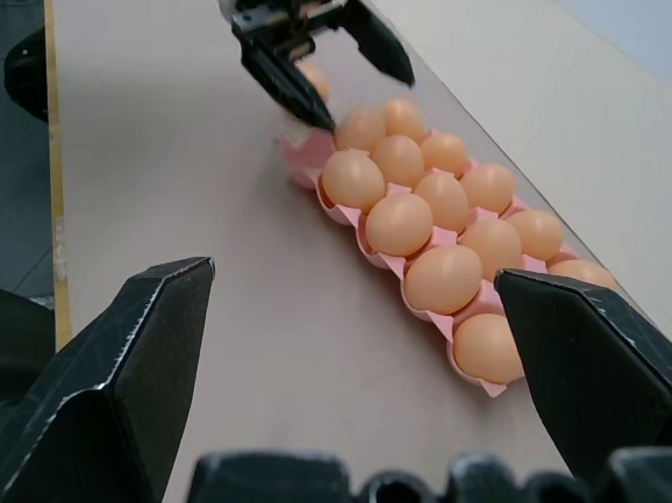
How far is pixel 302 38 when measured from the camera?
306 millimetres

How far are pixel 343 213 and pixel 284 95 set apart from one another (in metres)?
0.08

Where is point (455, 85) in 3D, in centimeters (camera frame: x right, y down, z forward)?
(13.3, -18.6, 51.4)

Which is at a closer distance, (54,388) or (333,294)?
(54,388)

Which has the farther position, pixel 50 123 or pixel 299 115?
pixel 50 123

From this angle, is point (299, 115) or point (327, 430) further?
point (299, 115)

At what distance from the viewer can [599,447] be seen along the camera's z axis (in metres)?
0.07

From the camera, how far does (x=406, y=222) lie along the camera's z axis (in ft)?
0.91

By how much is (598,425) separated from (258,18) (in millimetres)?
279

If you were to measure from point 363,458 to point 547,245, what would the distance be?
0.608 ft

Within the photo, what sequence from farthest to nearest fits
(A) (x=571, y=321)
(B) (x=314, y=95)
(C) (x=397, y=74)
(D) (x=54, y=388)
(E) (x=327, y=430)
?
(C) (x=397, y=74)
(B) (x=314, y=95)
(E) (x=327, y=430)
(A) (x=571, y=321)
(D) (x=54, y=388)

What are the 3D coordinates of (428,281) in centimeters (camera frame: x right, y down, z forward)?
(5.2, 1.7, 26.4)

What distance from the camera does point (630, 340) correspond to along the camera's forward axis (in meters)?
0.07

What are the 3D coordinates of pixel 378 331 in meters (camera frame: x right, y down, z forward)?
(0.026, 0.049, 0.282)

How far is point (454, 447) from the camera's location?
9.55 inches

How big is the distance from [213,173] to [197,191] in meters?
0.02

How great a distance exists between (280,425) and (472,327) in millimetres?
115

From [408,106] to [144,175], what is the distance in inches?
8.45

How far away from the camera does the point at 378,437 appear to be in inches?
9.35

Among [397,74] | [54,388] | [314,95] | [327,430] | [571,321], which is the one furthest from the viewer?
[397,74]

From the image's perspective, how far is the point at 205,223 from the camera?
12.00 inches

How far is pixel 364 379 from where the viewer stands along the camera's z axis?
258mm

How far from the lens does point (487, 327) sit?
0.829ft
